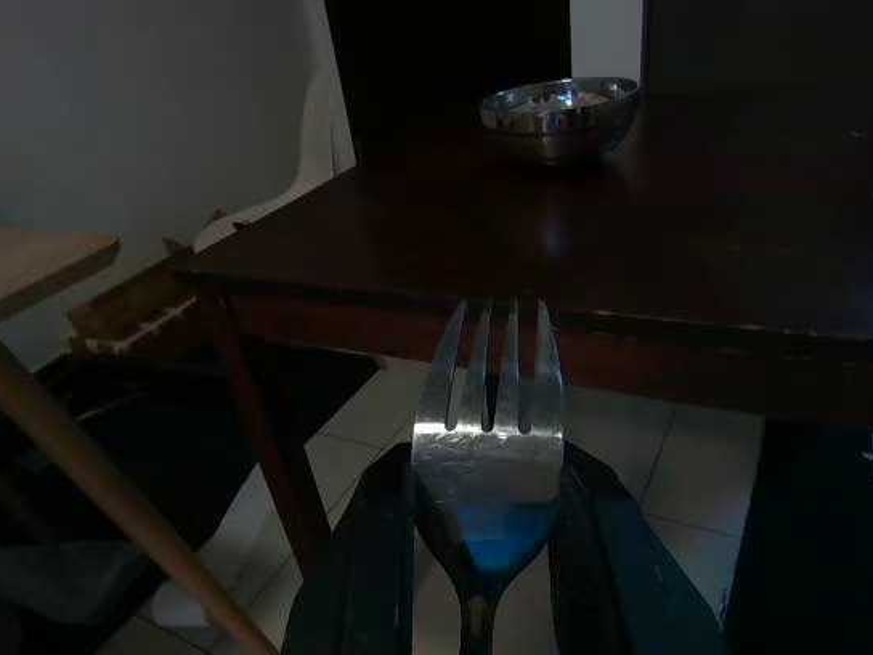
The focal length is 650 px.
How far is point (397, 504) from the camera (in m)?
0.09
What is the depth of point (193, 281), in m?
0.61
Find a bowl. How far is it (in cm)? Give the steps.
Position in the image: (560, 116)
Edges: (487, 133), (636, 110)
Span in the image = sqrt((636 - 487)**2 + (133 - 110)**2) = 151 px
Real span ~ 15.1 cm
Depth = focal length * real span / span in the image = 650 * 15.1 / 151 = 65.0 cm
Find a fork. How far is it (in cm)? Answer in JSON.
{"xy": [487, 464], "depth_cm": 9.8}
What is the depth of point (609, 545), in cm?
7.7
